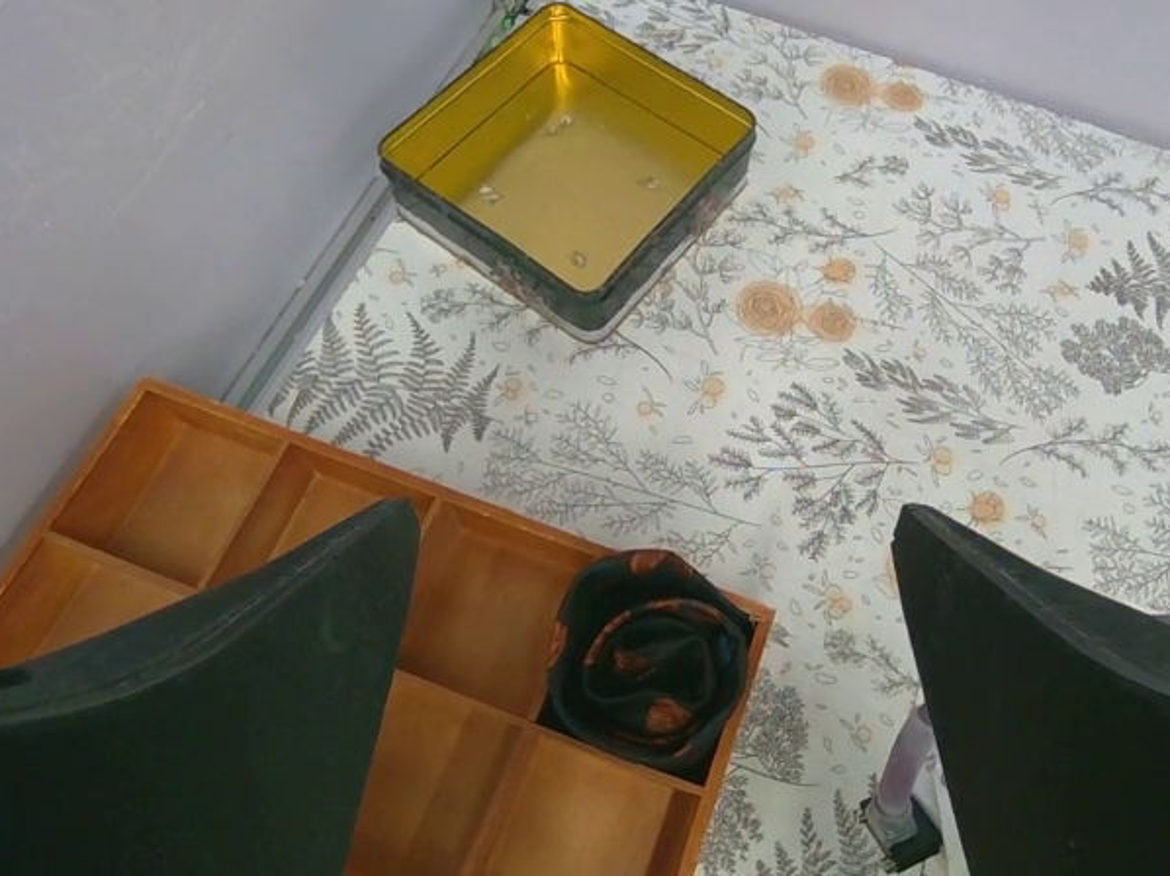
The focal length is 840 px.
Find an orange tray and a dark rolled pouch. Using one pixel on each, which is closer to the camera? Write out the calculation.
Orange tray: at (190, 507), depth ≈ 44.6 cm
Dark rolled pouch: at (650, 652), depth ≈ 38.1 cm
Depths: 38.1 < 44.6
Closer: dark rolled pouch
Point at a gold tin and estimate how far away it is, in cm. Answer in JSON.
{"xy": [572, 153], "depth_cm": 56.6}
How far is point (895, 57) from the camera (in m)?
0.619
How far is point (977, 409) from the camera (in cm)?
50.1
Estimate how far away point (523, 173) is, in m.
0.556
